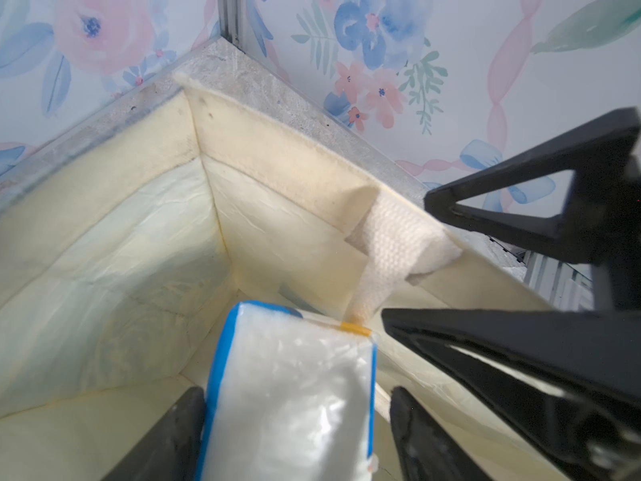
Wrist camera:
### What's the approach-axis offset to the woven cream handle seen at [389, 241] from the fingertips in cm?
3.3

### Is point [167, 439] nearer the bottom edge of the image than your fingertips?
yes

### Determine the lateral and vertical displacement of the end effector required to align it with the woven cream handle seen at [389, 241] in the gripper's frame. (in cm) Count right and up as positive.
[3.6, 4.1]

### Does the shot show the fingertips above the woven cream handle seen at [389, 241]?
no

